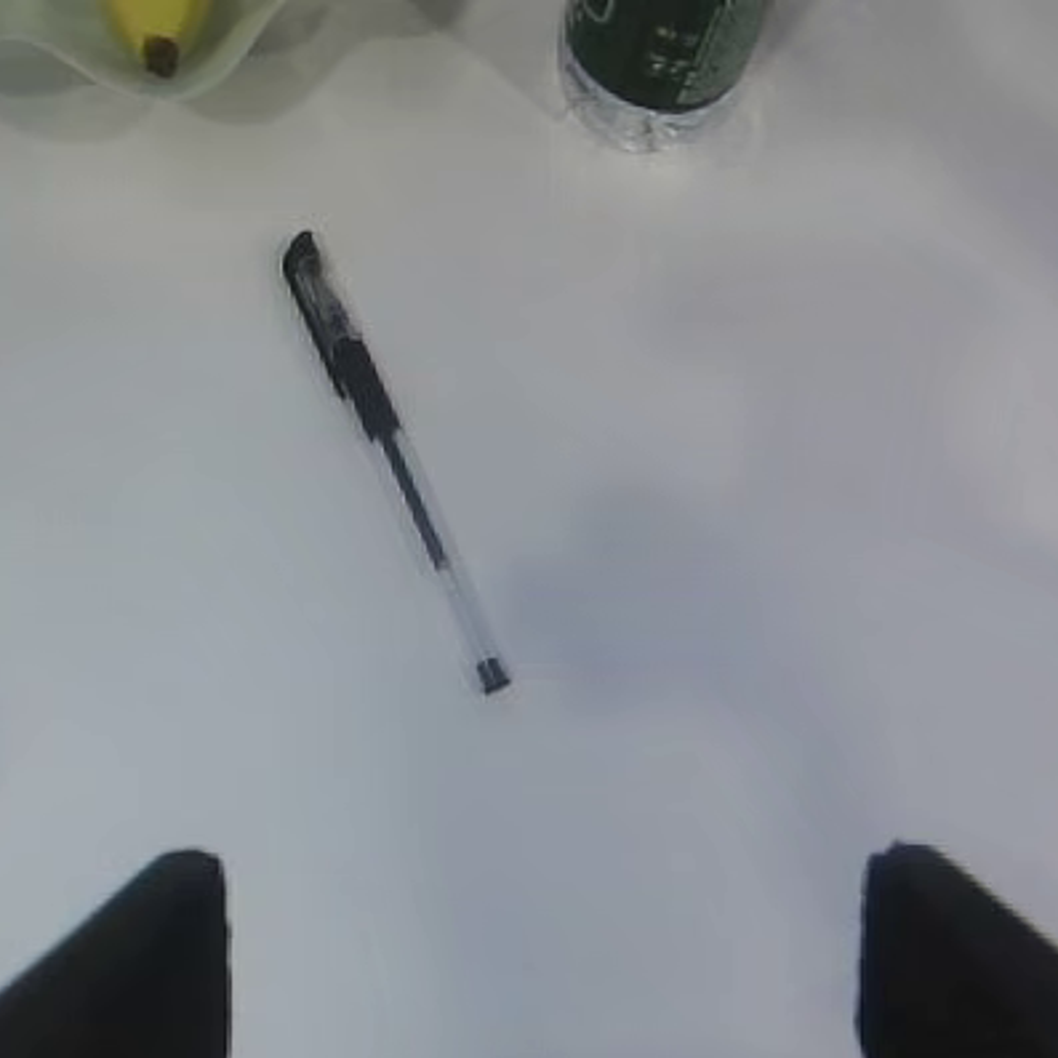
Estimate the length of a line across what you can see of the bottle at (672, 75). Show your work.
Actual size ≈ 5.5 cm
Endpoints: (563, 75), (739, 75)
Size in pixels = 739 - 563 = 176 px
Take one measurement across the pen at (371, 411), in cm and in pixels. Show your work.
Actual size ≈ 14.8 cm
Endpoints: (291, 244), (503, 686)
Size in pixels = √((503 - 291)² + (686 - 244)²) = 490 px
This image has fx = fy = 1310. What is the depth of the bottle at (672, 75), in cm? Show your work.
Depth = focal length × actual size / size in pixels = 1310 × 5.5 / 176 = 40.9 cm
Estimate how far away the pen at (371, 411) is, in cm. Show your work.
Depth = focal length × actual size / size in pixels = 1310 × 14.8 / 490 = 39.6 cm
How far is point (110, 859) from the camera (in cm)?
34.9
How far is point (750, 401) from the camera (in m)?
0.411
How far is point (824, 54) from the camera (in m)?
0.448
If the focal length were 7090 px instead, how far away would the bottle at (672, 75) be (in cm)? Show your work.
Depth = focal length × actual size / size in pixels = 7090 × 5.5 / 176 = 221.6 cm
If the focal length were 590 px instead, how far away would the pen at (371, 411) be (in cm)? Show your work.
Depth = focal length × actual size / size in pixels = 590 × 14.8 / 490 = 17.8 cm
